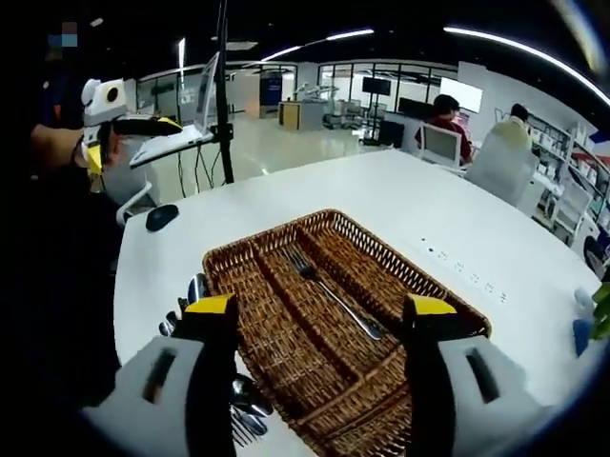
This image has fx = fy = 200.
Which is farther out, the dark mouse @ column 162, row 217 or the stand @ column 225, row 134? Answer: the stand
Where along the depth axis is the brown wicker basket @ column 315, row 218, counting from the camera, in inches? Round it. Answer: 15 inches
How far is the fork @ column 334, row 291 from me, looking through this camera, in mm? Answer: 279 millimetres
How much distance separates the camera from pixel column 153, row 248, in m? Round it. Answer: 0.33 metres
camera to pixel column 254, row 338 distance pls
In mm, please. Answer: 215 millimetres
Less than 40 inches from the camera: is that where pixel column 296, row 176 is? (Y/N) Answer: Y
